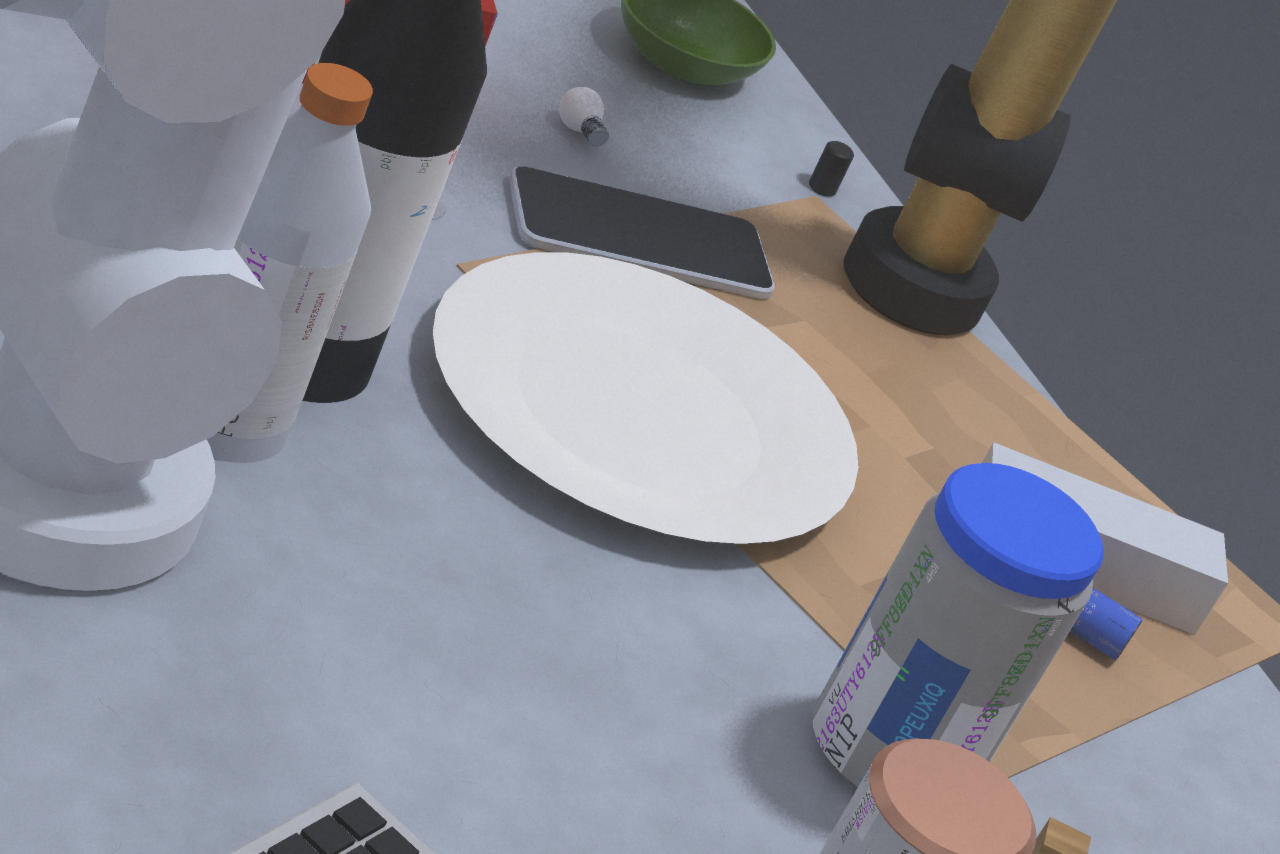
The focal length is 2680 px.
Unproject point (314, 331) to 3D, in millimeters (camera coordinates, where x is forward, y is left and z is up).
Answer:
(1240, 151, 44)

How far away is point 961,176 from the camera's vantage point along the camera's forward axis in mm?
1552

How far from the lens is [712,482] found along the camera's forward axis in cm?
139.2

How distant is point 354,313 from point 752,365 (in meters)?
0.271

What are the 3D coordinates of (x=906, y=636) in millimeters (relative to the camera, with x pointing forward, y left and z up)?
(1198, -119, -94)

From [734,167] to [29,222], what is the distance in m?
0.659

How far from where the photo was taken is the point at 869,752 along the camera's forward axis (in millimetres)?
1228

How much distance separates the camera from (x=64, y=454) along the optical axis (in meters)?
1.145

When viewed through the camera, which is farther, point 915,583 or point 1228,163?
point 1228,163

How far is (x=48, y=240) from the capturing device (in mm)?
1100

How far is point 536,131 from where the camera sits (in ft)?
5.340

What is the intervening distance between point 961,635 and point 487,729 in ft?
0.701

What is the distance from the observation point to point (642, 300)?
1493mm

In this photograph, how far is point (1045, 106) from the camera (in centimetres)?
152.9

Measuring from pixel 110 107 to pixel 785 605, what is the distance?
450 mm

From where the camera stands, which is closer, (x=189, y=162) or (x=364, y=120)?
(x=189, y=162)

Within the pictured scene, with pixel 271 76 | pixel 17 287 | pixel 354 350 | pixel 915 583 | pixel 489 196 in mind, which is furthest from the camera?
pixel 489 196
